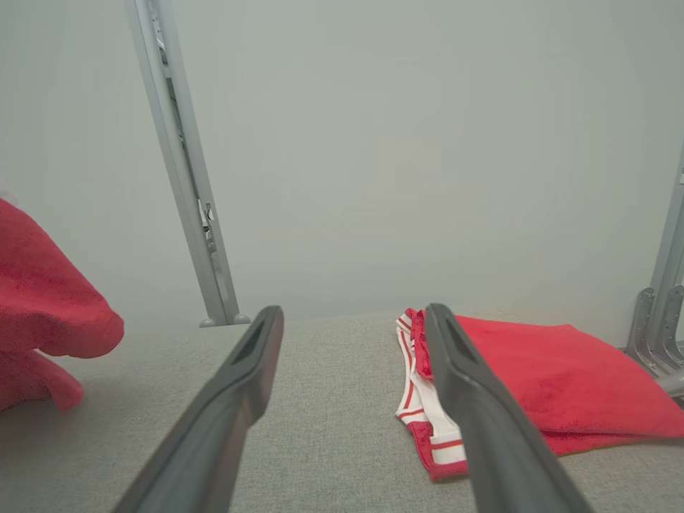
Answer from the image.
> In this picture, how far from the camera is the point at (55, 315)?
It's 25.3 cm away.
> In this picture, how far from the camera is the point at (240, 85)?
It's 68.0 cm away.
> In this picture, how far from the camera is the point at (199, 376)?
It's 36.3 cm away.
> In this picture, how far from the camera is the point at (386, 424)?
It's 27.5 cm away.
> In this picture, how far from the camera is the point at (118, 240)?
It's 75.9 cm away.
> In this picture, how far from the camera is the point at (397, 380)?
It's 33.1 cm away.
